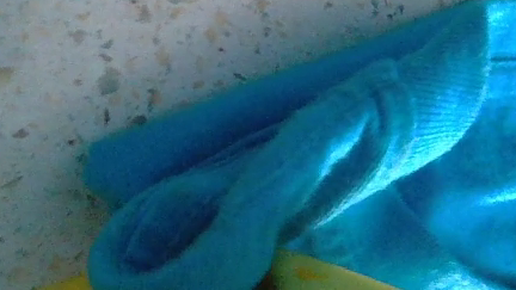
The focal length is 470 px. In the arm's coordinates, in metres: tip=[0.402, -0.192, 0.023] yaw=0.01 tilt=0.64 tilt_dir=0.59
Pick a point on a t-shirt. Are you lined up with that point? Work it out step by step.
T-shirt: at (191, 235)
Where the gripper would land if lowered straight down: (220, 273)
Gap right in the picture ≈ -0.011 m
Gap up in the picture ≈ 0.014 m
Picture right, in the arm's axes = (cos(yaw), sin(yaw)) = (cos(0.01), sin(0.01)) = (1.000, 0.010)
Picture up, in the arm's axes = (-sin(yaw), cos(yaw)) = (-0.010, 1.000)
Move = gap right × picture right + gap up × picture up = -0.011 × (1.000, 0.010) + 0.014 × (-0.010, 1.000) = (-0.011, 0.014) m
New position = tip + move = (0.402, -0.192) + (-0.011, 0.014) = (0.391, -0.178) m
Distance to move = √((-0.011)² + 0.014²) = 0.018 m
Lined up (within 0.02 m)? 0.018 < 0.02, so yes
